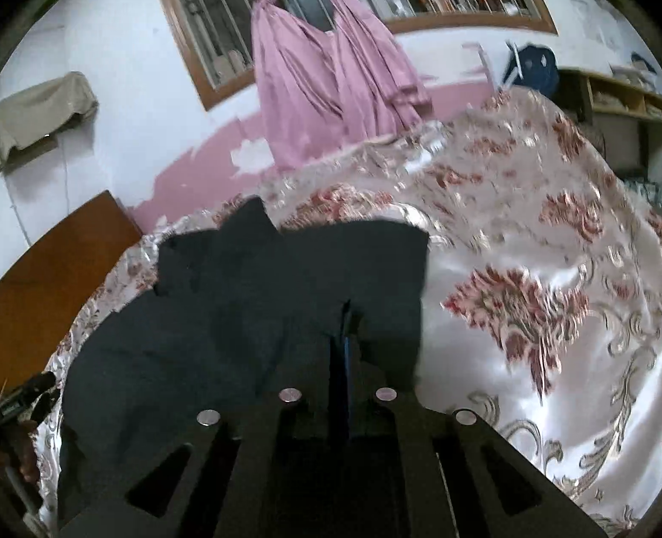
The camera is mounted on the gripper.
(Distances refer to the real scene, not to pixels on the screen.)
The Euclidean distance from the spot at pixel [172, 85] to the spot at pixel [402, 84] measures 109 cm.
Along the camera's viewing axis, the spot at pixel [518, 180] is 44 cm out.
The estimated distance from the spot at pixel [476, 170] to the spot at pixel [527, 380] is 54 cm.
